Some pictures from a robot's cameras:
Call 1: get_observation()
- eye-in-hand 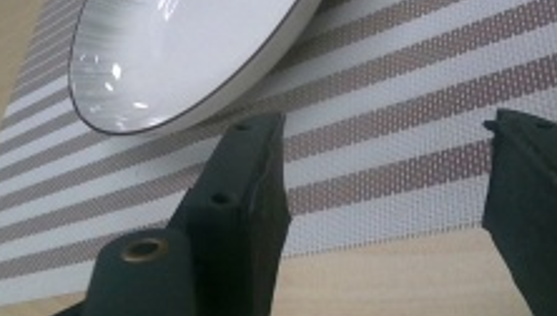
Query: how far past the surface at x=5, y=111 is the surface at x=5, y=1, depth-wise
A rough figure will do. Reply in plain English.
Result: Along the depth axis, the surface at x=5, y=1 lies beyond the surface at x=5, y=111 by 11 cm.
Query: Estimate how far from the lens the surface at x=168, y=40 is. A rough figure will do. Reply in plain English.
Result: The image puts the surface at x=168, y=40 at a depth of 31 cm.
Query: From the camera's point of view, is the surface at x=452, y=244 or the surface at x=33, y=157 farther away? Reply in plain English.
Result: Between the surface at x=33, y=157 and the surface at x=452, y=244, the more distant from the lens is the surface at x=33, y=157.
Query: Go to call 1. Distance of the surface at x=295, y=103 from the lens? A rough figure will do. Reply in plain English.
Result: The surface at x=295, y=103 is at a depth of 23 cm.
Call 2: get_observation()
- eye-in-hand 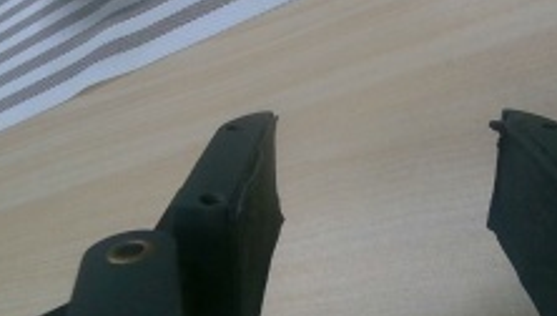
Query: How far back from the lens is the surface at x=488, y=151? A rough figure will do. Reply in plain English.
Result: Seen from the camera, the surface at x=488, y=151 lies at a depth of 15 cm.
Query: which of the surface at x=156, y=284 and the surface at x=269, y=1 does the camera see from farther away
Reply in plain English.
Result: Comparing the surface at x=156, y=284 with the surface at x=269, y=1, the object at greater depth is the surface at x=269, y=1.
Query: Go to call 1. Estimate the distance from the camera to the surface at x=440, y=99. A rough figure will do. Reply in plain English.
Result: The surface at x=440, y=99 sits 18 cm from the camera.
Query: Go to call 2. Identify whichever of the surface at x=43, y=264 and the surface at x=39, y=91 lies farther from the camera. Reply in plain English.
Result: Of the surface at x=43, y=264 and the surface at x=39, y=91, the camera is farther from the surface at x=39, y=91.
